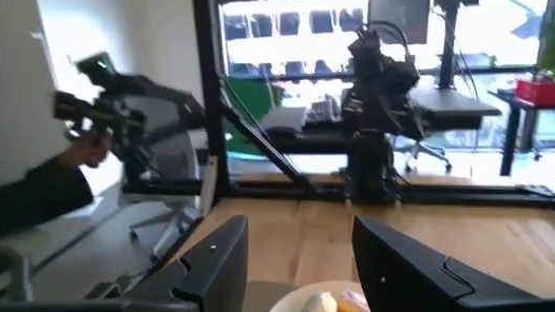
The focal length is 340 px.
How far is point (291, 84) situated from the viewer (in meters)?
3.590

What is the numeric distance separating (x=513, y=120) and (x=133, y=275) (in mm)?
2679

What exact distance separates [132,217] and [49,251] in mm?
555

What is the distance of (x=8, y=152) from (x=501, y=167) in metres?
3.765

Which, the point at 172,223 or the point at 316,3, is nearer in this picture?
the point at 172,223

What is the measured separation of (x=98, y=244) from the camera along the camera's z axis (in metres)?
2.159

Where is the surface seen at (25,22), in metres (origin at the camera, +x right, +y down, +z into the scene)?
(-1.800, -0.953, 2.438)

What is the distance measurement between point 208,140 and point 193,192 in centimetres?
15.8

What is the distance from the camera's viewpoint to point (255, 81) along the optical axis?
3.417 m

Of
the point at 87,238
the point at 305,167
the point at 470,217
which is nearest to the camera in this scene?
the point at 470,217

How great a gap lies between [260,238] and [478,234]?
1.324 feet

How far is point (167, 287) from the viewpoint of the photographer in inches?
2.39

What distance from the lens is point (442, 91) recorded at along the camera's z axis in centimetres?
134.9

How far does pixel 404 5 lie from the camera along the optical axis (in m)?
1.082

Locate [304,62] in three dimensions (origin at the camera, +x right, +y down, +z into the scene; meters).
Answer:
(0.271, -0.942, 3.497)

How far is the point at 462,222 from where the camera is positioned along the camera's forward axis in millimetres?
666

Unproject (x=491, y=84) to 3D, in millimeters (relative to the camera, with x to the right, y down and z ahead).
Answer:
(2053, -684, 3307)

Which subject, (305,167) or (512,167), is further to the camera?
(512,167)

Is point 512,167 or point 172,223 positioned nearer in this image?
point 172,223

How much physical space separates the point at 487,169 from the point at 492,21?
1427 mm

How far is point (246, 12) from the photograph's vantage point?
354.0 centimetres

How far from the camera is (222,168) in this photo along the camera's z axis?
82.2 centimetres

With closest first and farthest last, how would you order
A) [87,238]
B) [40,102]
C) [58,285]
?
1. [58,285]
2. [87,238]
3. [40,102]
